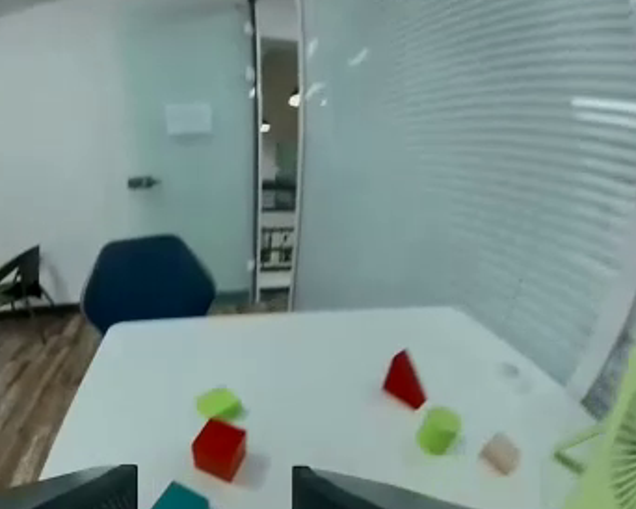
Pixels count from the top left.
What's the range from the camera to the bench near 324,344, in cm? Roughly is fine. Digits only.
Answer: 35
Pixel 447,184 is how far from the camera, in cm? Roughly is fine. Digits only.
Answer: 59
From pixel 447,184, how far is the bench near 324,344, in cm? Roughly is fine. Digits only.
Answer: 43
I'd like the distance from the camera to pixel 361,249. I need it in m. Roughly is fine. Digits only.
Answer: 0.86
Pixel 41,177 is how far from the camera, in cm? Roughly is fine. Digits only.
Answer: 131
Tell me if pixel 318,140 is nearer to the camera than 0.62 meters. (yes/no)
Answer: no
